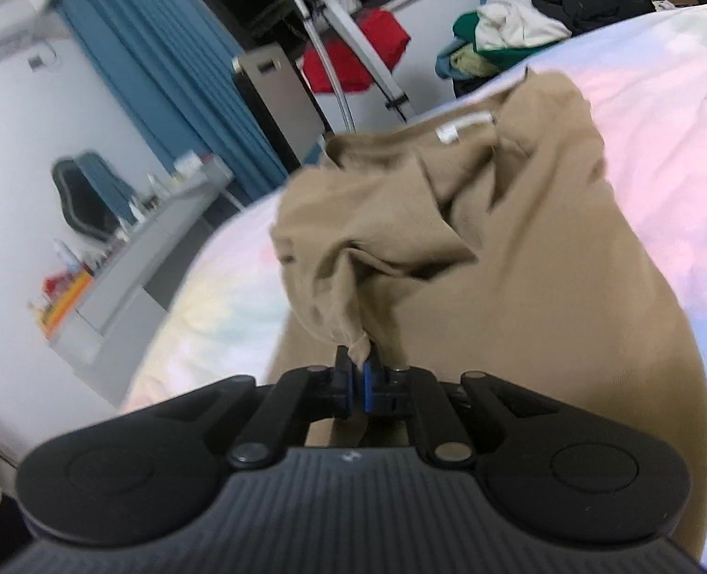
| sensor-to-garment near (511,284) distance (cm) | 14.7 |
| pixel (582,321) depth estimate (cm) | 11.0 |
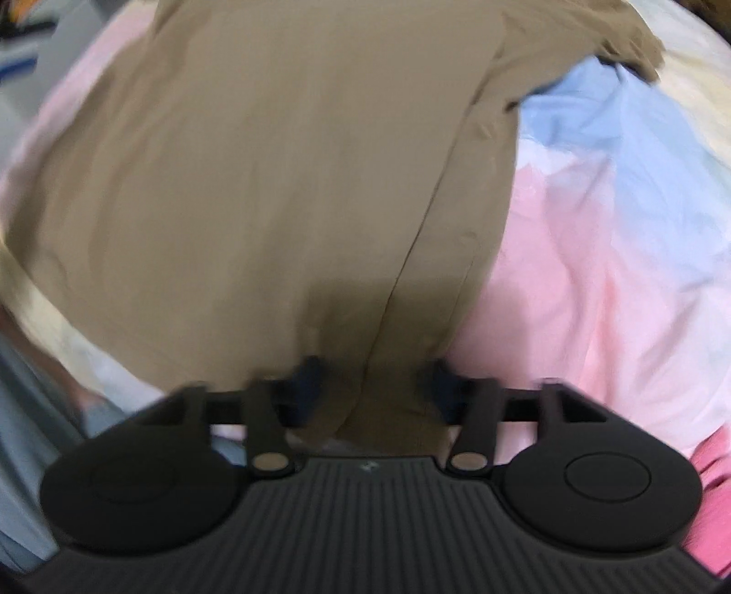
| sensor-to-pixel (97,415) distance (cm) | 16.6 |
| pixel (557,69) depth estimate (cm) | 20.0 |
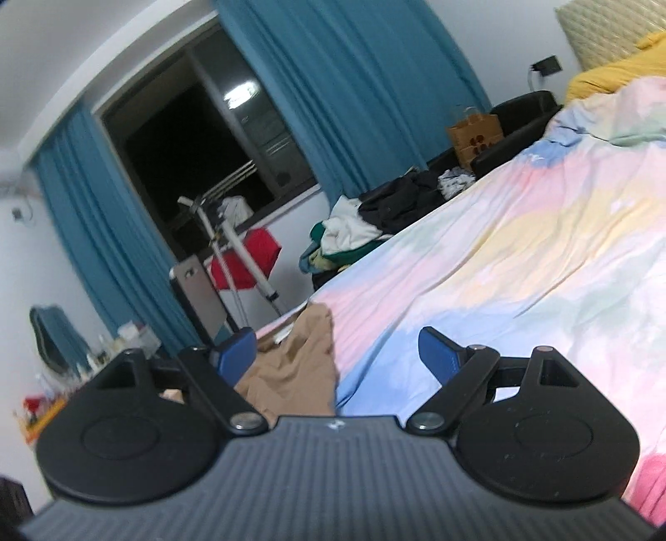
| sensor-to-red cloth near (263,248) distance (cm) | 155.0 |
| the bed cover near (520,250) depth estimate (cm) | 45.9 |
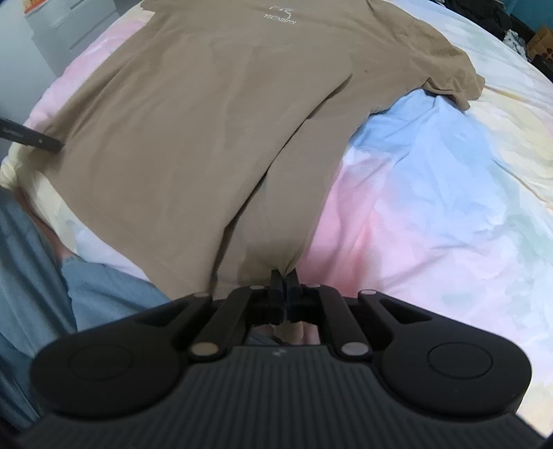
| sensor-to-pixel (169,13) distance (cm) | 34.5 |
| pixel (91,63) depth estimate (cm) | 32.5 |
